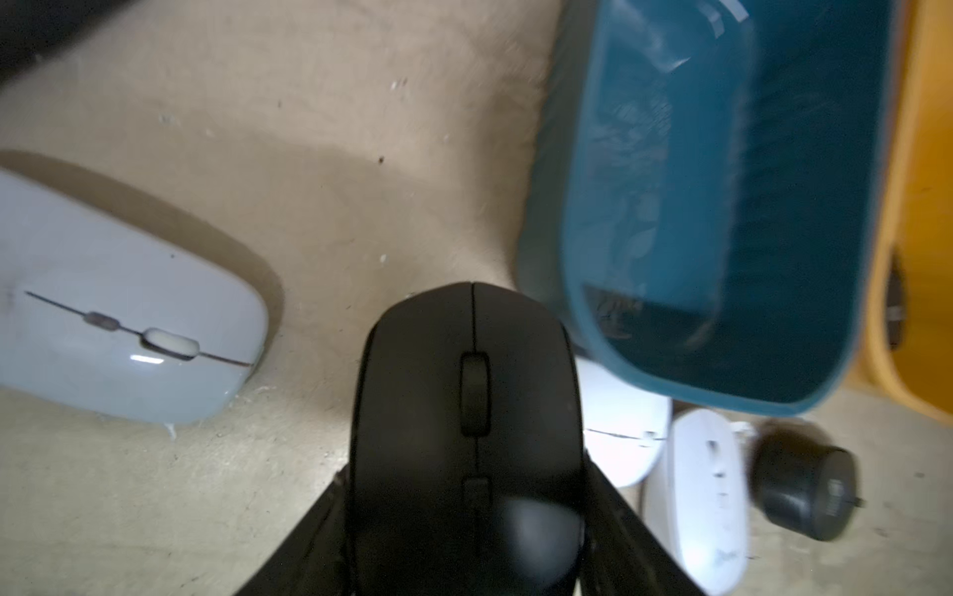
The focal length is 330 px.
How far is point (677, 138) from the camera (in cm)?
20.2
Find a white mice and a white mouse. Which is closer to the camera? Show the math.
White mice: at (134, 330), depth ≈ 10.9 cm
White mouse: at (696, 489), depth ≈ 17.7 cm
Depths: 10.9 < 17.7
Closer to the camera: white mice
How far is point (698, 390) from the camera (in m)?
0.124
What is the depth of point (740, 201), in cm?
20.6
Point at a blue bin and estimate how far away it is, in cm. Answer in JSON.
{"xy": [713, 143], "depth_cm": 21.0}
